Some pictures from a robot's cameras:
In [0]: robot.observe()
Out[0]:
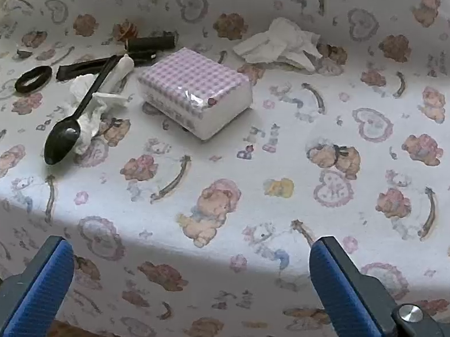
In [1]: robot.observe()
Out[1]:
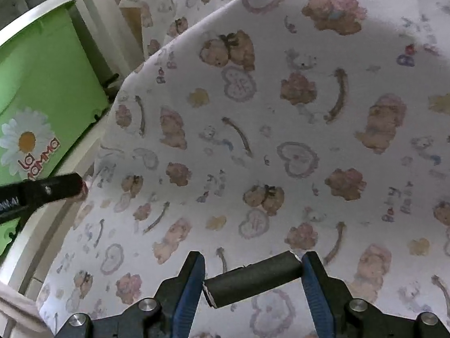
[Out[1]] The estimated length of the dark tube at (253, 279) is 5 centimeters.
